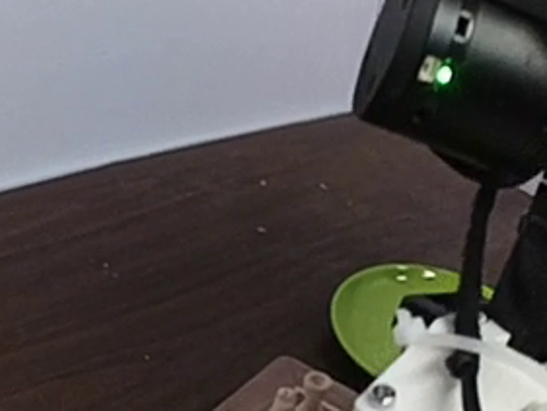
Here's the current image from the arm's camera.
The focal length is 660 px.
The spot at pixel (98, 164) has a depth from the camera of 63.2 centimetres.
The range from the camera to the spot at pixel (540, 330) is 19.8 centimetres.
The spot at pixel (199, 39) has a depth from the camera of 65.2 centimetres.
Measured in 3D, the distance from the spot at pixel (199, 39) to the spot at pixel (98, 164) is 16.2 centimetres.
The distance between the lens and the spot at pixel (255, 400) is 33.4 centimetres.
From the viewpoint of this photo, the spot at pixel (96, 213) is 52.3 centimetres away.
